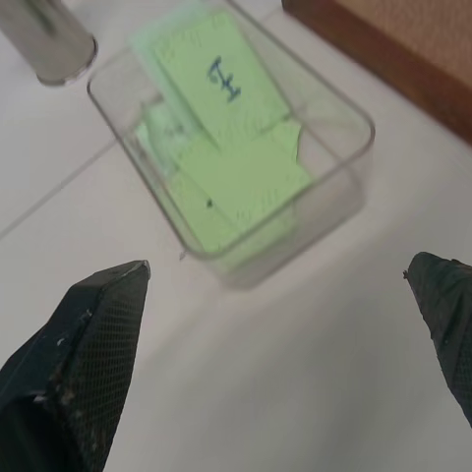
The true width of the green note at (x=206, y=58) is 52 mm.
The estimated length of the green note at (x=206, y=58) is 80 mm.
